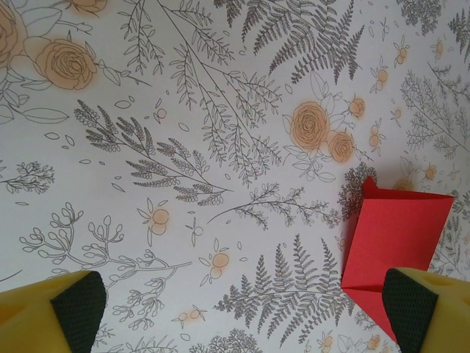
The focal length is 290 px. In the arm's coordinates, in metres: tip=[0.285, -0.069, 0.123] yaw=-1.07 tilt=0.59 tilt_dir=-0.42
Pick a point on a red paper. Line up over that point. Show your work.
Red paper: pixel (400, 223)
Where the gripper would land: (163, 214)
Offset right in the image ≈ 0.200 m
Offset up in the image ≈ -0.028 m
Image right, in the arm's axes = (cos(yaw), sin(yaw)) = (cos(-1.07), sin(-1.07)) = (0.480, -0.877)
Image up, in the arm's axes = (-sin(yaw), cos(yaw)) = (0.877, 0.480)
Move = offset right × image right + offset up × image up = 0.200 × (0.480, -0.877) + (-0.028) × (0.877, 0.480) = (0.071, -0.189) m
Target = tip + move = (0.285, -0.069) + (0.071, -0.189) = (0.356, -0.258) m
Distance to move = √(0.071² + (-0.189)²) = 0.202 m
Lined up before the move (within 0.02 m)? 0.202 ≥ 0.02, so no
